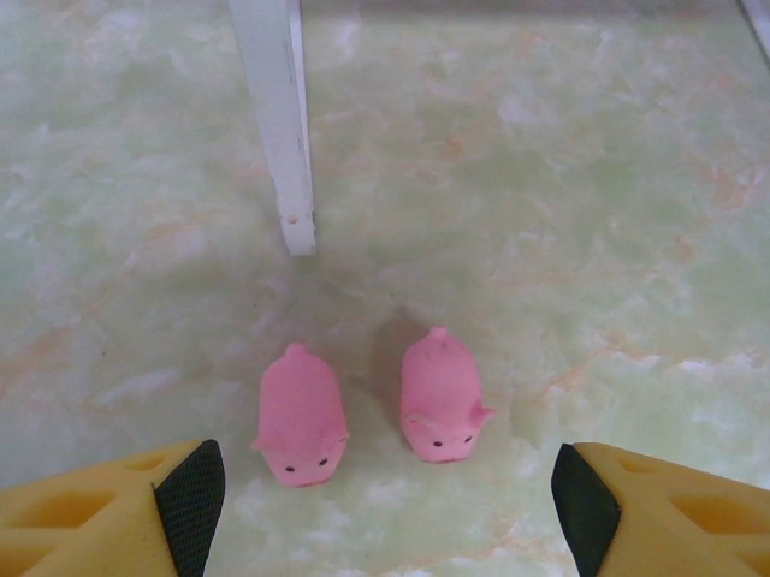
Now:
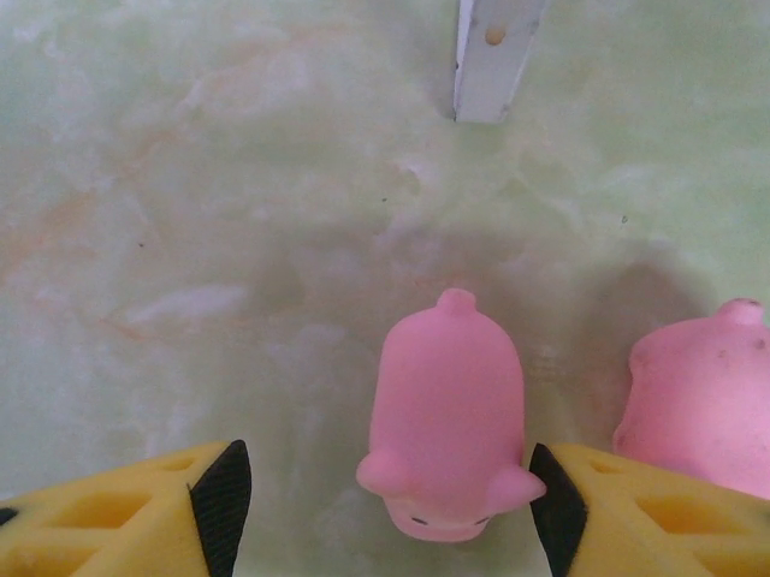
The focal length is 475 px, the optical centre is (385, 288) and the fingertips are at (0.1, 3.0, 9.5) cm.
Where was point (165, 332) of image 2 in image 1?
[125, 404]
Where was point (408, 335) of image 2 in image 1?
[271, 373]
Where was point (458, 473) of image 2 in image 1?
[305, 435]
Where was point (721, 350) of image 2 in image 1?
[426, 351]
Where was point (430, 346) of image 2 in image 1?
[283, 375]
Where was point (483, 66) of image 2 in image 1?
[293, 231]
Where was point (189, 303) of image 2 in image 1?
[139, 384]
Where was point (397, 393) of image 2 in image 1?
[269, 403]
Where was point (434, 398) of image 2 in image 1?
[288, 401]
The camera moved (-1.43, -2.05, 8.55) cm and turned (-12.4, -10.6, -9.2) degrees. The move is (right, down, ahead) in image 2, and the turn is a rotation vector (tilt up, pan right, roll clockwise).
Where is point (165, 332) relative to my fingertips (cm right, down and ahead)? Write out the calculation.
Match in image 1: (125, 404)
Lens distortion: small
Without the rotation = (125, 404) rotated by (12.4, 10.6, 9.2) degrees = (228, 262)
Parallax in y = 262 - 332 = -70 px
Pixels from centre = 262 - 288 = -26 px
Depth = (focal length · move down - pixels from centre · move ahead) / parallax = (475 · (-2.05) - (-26) · 8.55) / (-70) = (-973.75 - (-222.3)) / (-70) = -751.45 / (-70) = 10.7 cm
Right of the camera = (x - centre x) · depth / focal length = (165 - 385) · 10.7 / 475 = -5.0 cm
Down from the camera = (y - centre y) · depth / focal length = (332 - 288) · 10.7 / 475 = 1.0 cm
From the fingertips = (right, down, depth) - fingertips = (-5.0, 1.0, 10.7) - (0.1, 3.0, 9.5) = (-5.1, -2.0, 1.2) cm
Is that point where the fingertips would close? no
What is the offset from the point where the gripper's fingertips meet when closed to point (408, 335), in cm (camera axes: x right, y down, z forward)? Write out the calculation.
Match in image 1: (271, 373)
Lens distortion: small
Without the rotation = (271, 373) rotated by (12.4, 10.6, 9.2) degrees = (358, 257)
Parallax in y = 257 - 335 = -78 px
Pixels from centre = 257 - 288 = -31 px
Depth = (focal length · move down - pixels from centre · move ahead) / parallax = (475 · (-2.05) - (-31) · 8.55) / (-78) = (-973.75 - (-265.05)) / (-78) = -708.7 / (-78) = 9.1 cm
Right of the camera = (x - centre x) · depth / focal length = (408 - 385) · 9.1 / 475 = 0.4 cm
Down from the camera = (y - centre y) · depth / focal length = (335 - 288) · 9.1 / 475 = 0.9 cm
From the fingertips = (right, down, depth) - fingertips = (0.4, 0.9, 9.1) - (0.1, 3.0, 9.5) = (0.3, -2.1, -0.4) cm
Is that point where the fingertips would close? no
